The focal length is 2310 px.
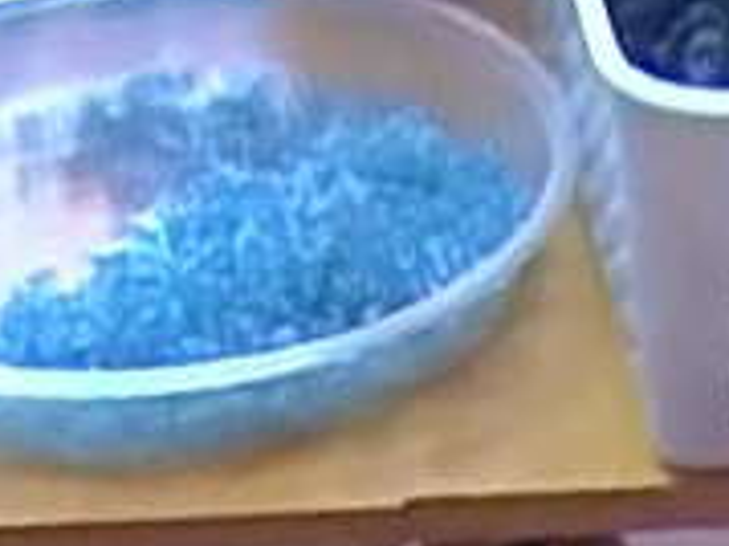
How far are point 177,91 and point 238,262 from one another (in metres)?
0.14

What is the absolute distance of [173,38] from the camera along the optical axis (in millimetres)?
733

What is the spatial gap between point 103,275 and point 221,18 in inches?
7.17

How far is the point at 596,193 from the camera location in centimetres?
61.8

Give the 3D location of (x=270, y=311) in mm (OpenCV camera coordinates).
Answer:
(-23, 10, 578)

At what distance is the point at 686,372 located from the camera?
1.785 ft

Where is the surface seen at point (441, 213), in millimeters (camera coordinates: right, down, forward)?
(21, -16, 614)

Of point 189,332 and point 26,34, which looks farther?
point 26,34

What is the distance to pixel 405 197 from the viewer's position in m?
0.62

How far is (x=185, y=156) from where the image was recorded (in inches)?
26.67

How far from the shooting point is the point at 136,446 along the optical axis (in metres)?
0.57

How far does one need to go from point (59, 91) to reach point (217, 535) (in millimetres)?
196

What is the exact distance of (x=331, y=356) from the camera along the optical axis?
0.56m

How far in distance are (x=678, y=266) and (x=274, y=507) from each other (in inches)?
4.76

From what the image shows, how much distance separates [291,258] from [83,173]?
0.11 meters

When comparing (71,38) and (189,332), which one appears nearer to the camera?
(189,332)

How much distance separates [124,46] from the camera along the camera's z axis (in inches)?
28.50

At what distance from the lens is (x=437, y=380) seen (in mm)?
594

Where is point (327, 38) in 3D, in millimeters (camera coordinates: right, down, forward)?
(-11, -73, 721)

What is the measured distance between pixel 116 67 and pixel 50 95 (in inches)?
0.92
